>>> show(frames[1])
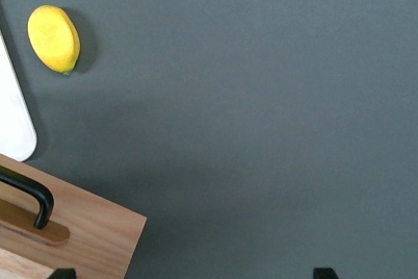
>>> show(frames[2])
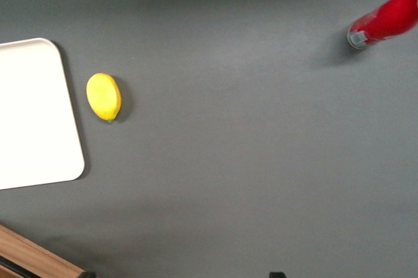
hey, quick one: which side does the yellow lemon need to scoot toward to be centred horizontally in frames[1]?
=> Right
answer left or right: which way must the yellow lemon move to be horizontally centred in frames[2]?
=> Right
